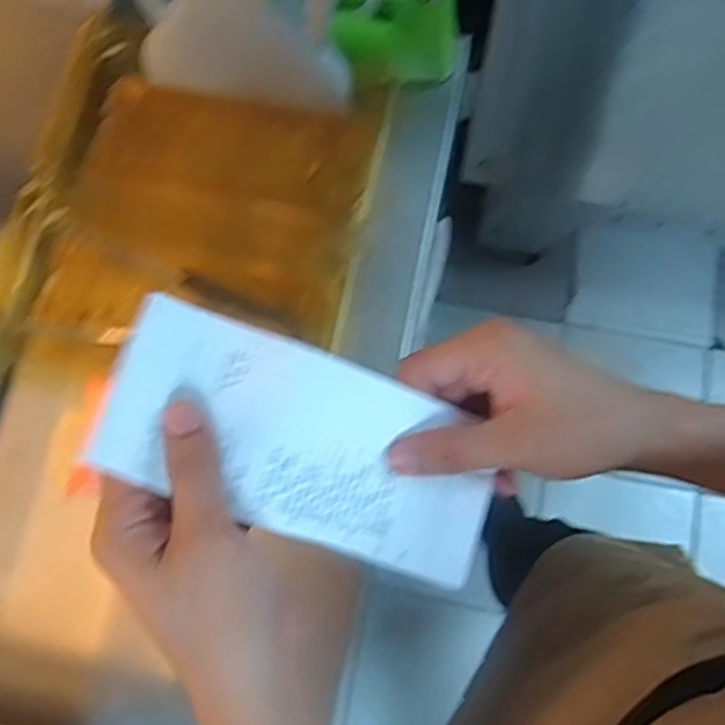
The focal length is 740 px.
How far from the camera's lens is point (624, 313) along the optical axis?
1490mm

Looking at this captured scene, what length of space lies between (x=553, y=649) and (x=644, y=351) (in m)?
1.034

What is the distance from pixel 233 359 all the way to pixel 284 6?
418mm

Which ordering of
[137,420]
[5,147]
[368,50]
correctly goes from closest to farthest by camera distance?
[137,420] < [368,50] < [5,147]

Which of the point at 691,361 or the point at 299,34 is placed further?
the point at 691,361

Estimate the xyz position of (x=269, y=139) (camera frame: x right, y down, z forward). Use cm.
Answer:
(-9.0, -21.4, 70.6)

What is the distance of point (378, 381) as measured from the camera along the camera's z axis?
33.4 centimetres

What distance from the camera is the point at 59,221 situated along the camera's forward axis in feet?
2.223

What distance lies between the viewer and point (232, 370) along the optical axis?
1.052 feet

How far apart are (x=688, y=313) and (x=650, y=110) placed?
0.555 metres

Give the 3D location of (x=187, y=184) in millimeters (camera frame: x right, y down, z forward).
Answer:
(-164, -166, 687)

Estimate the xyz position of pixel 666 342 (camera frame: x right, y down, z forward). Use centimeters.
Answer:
(62.1, -4.1, 150.2)

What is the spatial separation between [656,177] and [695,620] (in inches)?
32.25

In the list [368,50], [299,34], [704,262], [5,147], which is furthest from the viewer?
[704,262]

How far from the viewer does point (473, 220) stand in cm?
132.8

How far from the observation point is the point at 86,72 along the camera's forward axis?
0.709m

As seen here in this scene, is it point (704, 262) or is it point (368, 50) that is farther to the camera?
point (704, 262)

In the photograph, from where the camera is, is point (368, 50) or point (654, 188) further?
point (654, 188)

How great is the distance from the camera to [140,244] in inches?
27.27

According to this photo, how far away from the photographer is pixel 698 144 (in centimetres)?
107.3

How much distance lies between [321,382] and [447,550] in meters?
0.096

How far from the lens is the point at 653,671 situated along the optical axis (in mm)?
481

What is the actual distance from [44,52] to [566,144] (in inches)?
30.69
